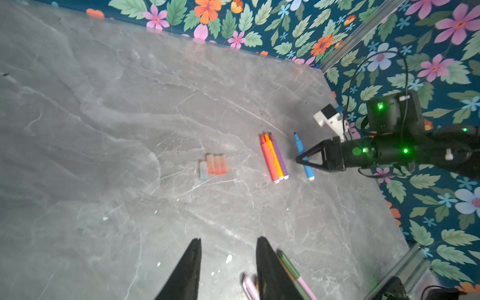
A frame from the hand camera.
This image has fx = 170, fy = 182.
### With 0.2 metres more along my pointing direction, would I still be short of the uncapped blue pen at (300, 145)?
Yes.

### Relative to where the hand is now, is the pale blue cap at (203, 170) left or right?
I'd say left.

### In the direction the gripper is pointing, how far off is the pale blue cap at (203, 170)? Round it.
It's 9 inches.

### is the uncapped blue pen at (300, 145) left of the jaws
No.

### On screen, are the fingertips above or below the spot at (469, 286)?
The fingertips appear above the spot at (469, 286) in the 2D image.

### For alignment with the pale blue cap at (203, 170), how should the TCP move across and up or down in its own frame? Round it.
The alignment correction needed for the pale blue cap at (203, 170) in the end effector's frame is 2 inches to the left and 4 inches down.

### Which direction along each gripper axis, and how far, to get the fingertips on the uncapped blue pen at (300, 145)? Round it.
The gripper should go 8 inches to the right, 4 inches down and 14 inches forward.

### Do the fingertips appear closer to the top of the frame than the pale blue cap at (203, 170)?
No.

